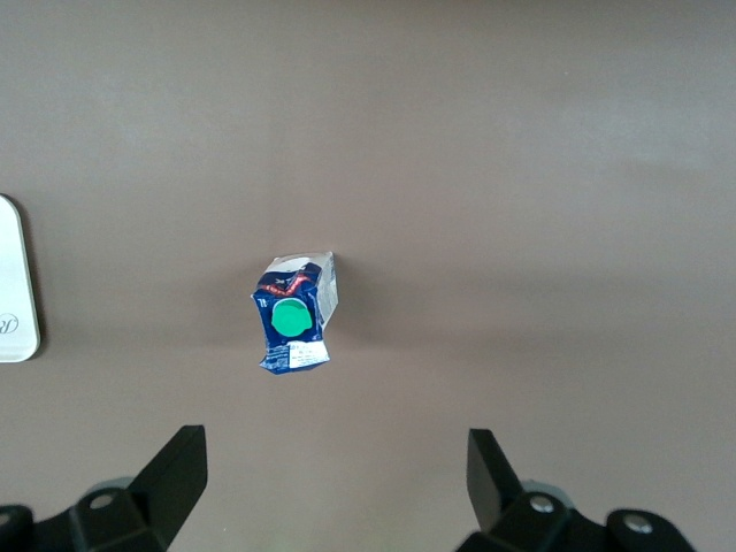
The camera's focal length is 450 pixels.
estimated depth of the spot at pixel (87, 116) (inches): 20.7
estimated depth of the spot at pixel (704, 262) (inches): 23.2
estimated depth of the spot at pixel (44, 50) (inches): 20.0
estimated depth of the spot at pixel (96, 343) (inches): 23.0
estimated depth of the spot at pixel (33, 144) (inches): 20.9
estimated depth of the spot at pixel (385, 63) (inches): 20.6
